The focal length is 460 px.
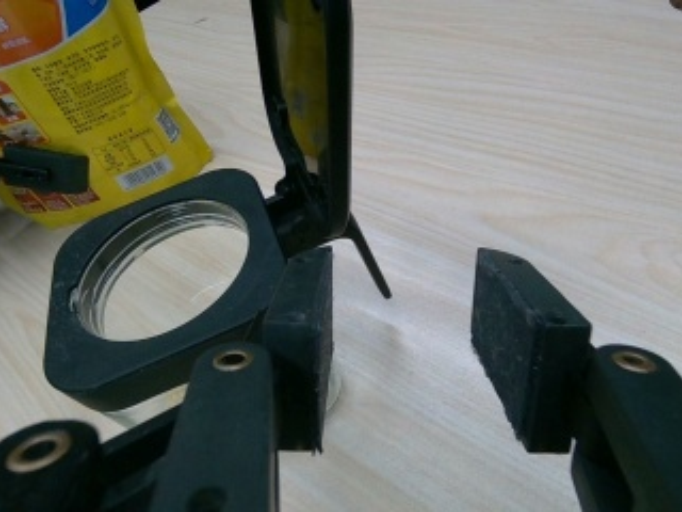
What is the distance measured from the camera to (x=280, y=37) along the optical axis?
12.8 cm

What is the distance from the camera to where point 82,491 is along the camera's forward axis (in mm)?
54

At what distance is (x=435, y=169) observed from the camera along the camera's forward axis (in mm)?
271

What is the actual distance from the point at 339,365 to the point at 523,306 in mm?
138

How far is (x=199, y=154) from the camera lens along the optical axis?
0.311 meters

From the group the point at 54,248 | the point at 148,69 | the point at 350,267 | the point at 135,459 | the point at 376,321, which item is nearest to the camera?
the point at 135,459

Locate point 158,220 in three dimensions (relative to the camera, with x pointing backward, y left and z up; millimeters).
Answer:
(-173, 66, 13)

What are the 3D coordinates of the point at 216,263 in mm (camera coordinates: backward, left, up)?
(-260, 69, -4)

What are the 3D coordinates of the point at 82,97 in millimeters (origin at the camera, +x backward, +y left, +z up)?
(-254, 139, 85)

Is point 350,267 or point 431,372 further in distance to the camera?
point 350,267

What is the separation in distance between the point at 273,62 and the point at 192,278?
144mm

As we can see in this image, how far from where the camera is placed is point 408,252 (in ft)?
0.773

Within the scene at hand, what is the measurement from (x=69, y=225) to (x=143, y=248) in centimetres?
17.1

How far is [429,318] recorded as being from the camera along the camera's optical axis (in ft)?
0.686

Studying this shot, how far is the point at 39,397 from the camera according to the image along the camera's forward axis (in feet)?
0.746

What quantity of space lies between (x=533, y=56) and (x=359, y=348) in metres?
0.258

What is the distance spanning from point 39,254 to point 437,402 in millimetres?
261

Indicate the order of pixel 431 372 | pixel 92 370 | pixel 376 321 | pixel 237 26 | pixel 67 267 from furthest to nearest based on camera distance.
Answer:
pixel 237 26, pixel 376 321, pixel 431 372, pixel 67 267, pixel 92 370

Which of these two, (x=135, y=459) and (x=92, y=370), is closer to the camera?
(x=135, y=459)

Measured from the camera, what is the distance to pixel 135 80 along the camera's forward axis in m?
0.255

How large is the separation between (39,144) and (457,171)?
0.237 m

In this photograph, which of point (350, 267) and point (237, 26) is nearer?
point (350, 267)

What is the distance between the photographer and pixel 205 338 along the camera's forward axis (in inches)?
4.97
